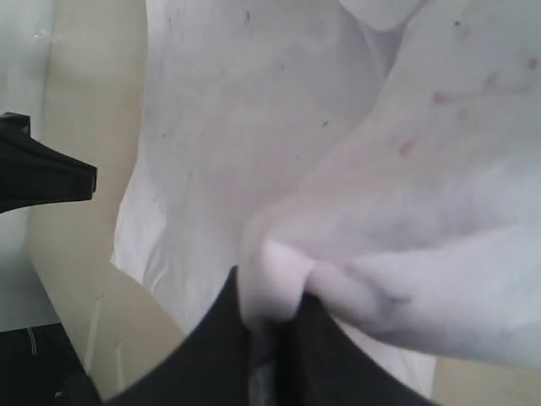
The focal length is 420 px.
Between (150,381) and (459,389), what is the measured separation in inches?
6.90

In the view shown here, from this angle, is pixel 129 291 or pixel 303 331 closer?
pixel 303 331

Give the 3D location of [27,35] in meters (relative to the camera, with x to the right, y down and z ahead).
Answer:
(-0.434, -0.269, 0.755)

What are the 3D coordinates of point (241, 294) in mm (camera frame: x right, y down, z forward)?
(-6, 25, 97)

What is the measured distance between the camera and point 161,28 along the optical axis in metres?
0.357

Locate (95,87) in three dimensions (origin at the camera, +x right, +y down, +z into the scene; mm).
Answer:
(-236, -134, 573)

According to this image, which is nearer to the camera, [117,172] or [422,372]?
[422,372]

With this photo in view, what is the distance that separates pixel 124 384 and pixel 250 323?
1.439 ft

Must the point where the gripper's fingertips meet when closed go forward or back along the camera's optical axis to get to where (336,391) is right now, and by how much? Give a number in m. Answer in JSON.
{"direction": "back", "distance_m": 0.057}

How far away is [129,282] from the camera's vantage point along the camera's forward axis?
1.510 feet

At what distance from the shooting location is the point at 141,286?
0.437 meters

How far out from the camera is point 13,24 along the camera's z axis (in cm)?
73.8

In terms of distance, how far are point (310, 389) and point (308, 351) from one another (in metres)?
0.012

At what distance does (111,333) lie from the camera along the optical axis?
0.491m

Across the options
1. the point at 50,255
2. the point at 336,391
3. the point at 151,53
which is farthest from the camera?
the point at 50,255

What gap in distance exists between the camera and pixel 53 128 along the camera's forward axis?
727 millimetres

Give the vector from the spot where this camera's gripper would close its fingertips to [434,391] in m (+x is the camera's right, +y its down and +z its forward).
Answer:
(0.079, 0.065, 0.079)

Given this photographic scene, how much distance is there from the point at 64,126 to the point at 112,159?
0.735 ft

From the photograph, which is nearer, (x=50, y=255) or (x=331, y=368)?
(x=331, y=368)

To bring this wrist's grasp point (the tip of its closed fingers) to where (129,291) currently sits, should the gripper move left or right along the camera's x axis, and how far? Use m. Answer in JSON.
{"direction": "left", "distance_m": 0.152}

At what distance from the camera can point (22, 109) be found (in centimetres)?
77.8

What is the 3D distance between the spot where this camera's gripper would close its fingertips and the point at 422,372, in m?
0.122

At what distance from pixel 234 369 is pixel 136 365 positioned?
419 millimetres

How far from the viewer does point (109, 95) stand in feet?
1.757

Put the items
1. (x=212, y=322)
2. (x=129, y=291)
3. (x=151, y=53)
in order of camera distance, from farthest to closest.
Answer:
1. (x=129, y=291)
2. (x=151, y=53)
3. (x=212, y=322)

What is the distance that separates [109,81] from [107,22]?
3.24 inches

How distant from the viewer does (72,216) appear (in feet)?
2.049
